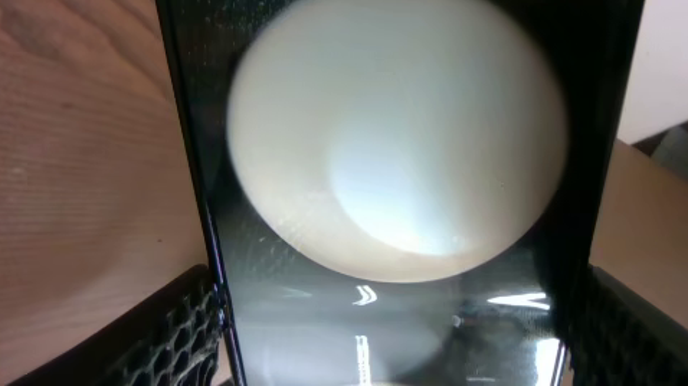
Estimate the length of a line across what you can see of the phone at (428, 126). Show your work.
Actual size ≈ 7.1 cm
Opposite edges: (183, 126), (615, 126)
Apparent size = 615 - 183 = 432 px
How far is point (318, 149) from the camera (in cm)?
7.7
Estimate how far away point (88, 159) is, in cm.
23.4
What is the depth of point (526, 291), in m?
0.089
